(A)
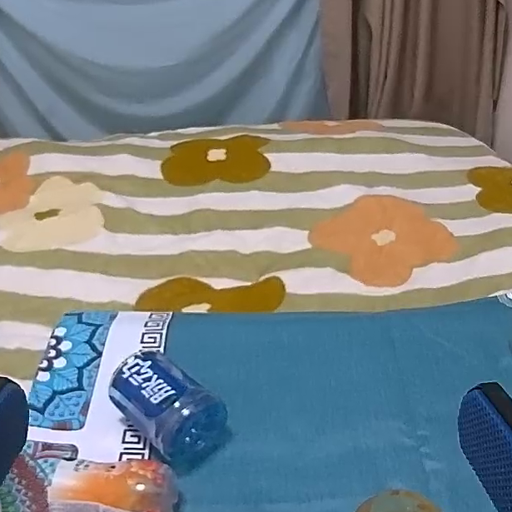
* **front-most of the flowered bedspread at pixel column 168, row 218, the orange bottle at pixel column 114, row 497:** The orange bottle
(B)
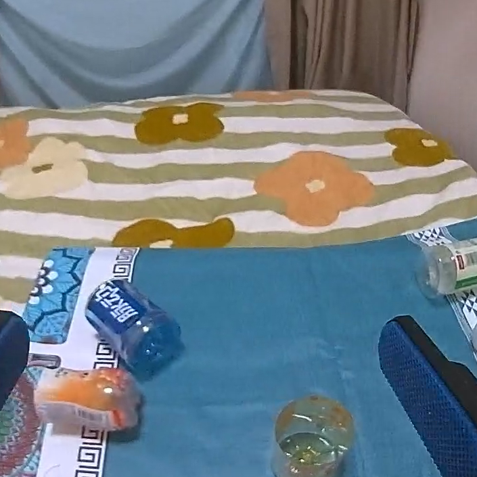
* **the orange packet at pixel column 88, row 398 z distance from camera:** 31 centimeters
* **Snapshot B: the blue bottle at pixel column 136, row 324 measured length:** 10 centimeters
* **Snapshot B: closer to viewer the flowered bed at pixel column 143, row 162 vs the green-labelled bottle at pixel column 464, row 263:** The green-labelled bottle
